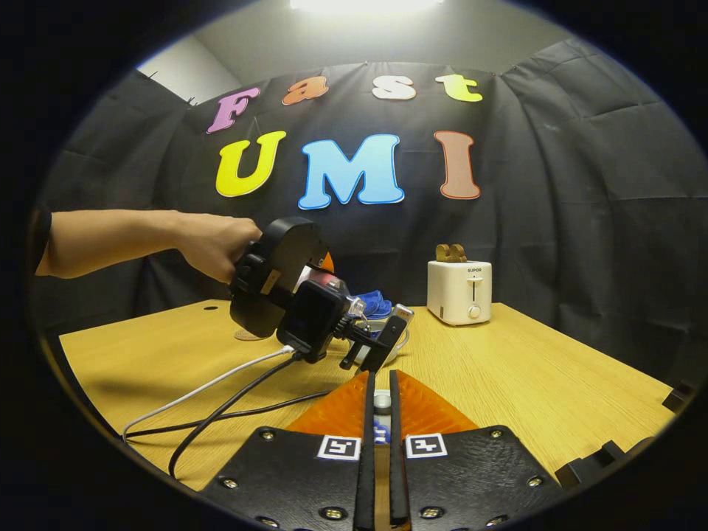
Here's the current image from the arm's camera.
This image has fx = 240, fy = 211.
nearer of point (574,210) and point (353,164) ... Point (574,210)
measured depth of point (208,306) ... 78.9 centimeters
less depth (point (473,171) vs point (552,405)) ... Point (552,405)
estimated depth of point (254,180) ... 78.4 centimeters
